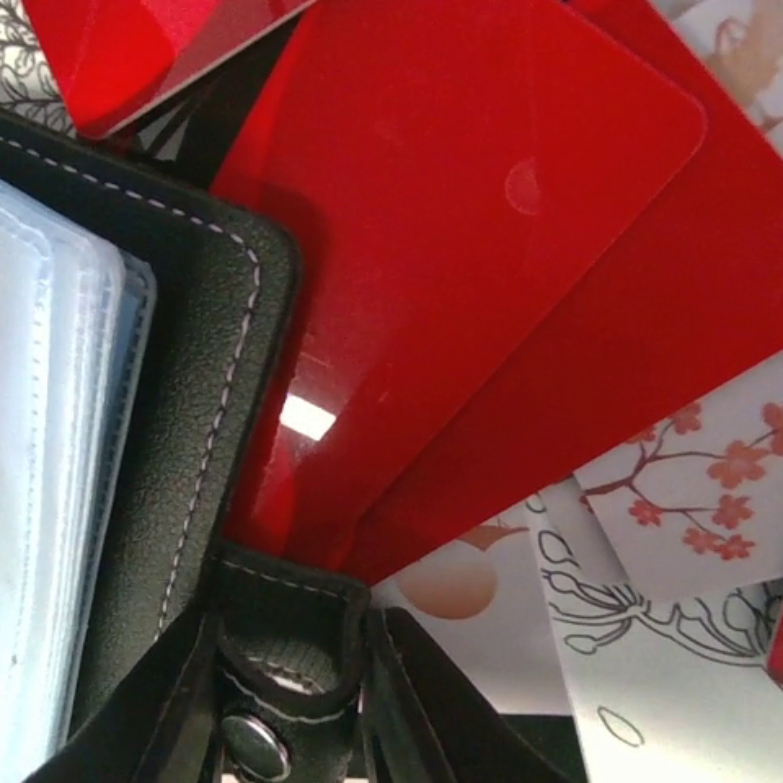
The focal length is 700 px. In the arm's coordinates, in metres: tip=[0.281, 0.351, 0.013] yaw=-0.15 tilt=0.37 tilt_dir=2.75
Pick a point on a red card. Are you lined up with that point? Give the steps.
Red card: at (465, 139)
Going straight down, the gripper lands at: (302, 647)
Error right in the picture ~ 0.017 m
Error up in the picture ~ 0.064 m
Picture right, in the arm's axes = (cos(yaw), sin(yaw)) = (cos(-0.15), sin(-0.15)) = (0.989, -0.149)
Picture up, in the arm's axes = (-sin(yaw), cos(yaw)) = (0.149, 0.989)
Move = error right * picture right + error up * picture up = 0.017 * (0.989, -0.149) + 0.064 * (0.149, 0.989) = (0.026, 0.061) m
New position = tip + move = (0.281, 0.351) + (0.026, 0.061) = (0.307, 0.412) m
Distance to move = sqrt(0.026**2 + 0.061**2) = 0.066 m
Lined up (within 0.02 m)? 0.066 >= 0.02, so no
